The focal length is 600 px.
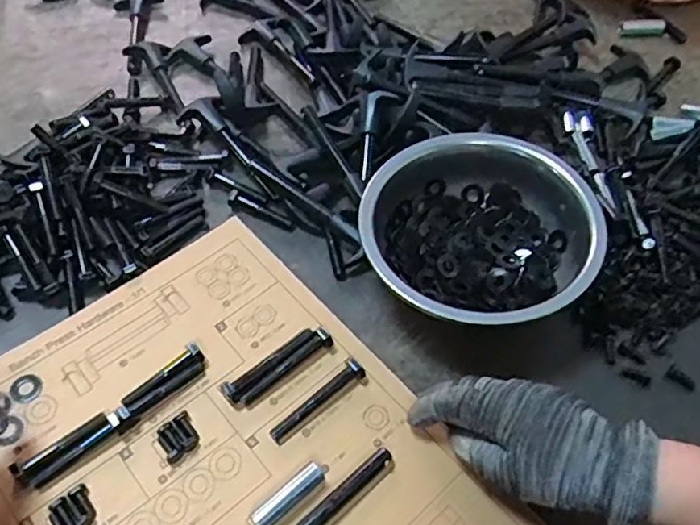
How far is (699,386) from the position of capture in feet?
1.468

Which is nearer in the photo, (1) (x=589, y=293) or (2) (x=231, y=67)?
(1) (x=589, y=293)

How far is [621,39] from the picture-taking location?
0.710m

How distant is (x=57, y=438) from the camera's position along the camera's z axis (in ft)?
1.287

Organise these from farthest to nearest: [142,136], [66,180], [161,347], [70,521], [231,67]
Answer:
1. [231,67]
2. [142,136]
3. [66,180]
4. [161,347]
5. [70,521]

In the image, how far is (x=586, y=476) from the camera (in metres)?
0.324

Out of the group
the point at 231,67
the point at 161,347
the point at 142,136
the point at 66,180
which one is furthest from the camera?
the point at 231,67

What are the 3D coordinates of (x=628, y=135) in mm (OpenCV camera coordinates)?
(274, -124, 593)

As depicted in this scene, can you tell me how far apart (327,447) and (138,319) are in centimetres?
17.1

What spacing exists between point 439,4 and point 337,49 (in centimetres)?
19.3

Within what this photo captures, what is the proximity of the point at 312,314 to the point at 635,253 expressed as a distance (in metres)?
0.275

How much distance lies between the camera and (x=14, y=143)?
569 mm

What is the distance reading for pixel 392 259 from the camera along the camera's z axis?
48.5cm

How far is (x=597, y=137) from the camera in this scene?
0.595m

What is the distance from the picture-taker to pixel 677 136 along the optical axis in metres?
0.593

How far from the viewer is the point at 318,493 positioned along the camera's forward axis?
1.239 feet

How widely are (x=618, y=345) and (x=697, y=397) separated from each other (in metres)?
0.064

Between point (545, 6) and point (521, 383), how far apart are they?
1.848 feet

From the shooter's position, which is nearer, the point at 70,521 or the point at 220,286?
the point at 70,521

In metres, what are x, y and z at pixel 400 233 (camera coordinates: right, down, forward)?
(0.042, -0.024, 0.505)

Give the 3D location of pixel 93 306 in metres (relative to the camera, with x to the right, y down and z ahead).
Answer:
(-0.194, 0.033, 0.455)

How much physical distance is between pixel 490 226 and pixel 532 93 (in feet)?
0.509

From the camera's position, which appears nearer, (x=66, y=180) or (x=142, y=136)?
(x=66, y=180)
